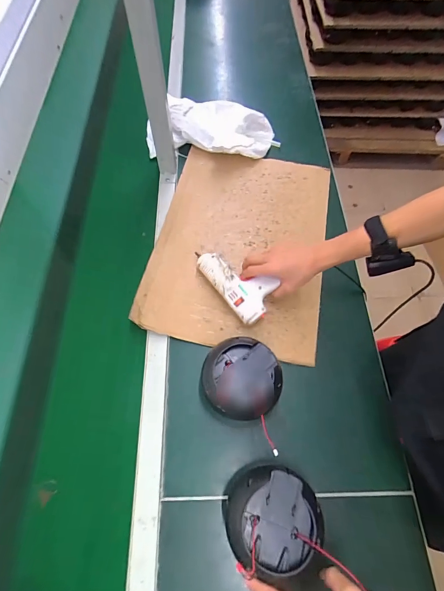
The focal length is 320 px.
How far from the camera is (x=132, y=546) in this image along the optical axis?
1.640 feet

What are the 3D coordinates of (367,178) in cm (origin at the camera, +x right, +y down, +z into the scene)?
(78.1, -64.0, 170.4)

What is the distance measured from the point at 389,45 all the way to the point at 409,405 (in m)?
1.525

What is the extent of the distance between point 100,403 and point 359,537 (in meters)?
0.923

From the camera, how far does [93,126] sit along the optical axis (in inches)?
27.44

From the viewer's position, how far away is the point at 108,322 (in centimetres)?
113.1

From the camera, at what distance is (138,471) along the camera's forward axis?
1.750 feet

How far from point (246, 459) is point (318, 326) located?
27.3cm

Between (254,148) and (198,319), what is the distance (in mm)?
457

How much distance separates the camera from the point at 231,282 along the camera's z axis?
0.625m

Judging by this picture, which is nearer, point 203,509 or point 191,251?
point 203,509

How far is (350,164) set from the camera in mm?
1704

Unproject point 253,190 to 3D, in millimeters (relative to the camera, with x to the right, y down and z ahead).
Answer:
(74, -256, 760)

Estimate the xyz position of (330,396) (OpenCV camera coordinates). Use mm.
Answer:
(192, 176, 584)

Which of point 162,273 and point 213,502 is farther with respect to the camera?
point 162,273

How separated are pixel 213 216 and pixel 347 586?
641 mm

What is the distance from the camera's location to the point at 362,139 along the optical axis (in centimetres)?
164.9

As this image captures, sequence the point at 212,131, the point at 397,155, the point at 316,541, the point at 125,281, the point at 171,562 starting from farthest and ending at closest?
the point at 397,155 → the point at 125,281 → the point at 212,131 → the point at 171,562 → the point at 316,541

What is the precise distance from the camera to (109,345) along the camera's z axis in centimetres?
114.6

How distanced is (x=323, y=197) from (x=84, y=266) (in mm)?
747

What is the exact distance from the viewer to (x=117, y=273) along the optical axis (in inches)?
42.06

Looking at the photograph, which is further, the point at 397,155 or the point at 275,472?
the point at 397,155

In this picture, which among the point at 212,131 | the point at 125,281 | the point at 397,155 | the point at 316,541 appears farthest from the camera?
the point at 397,155
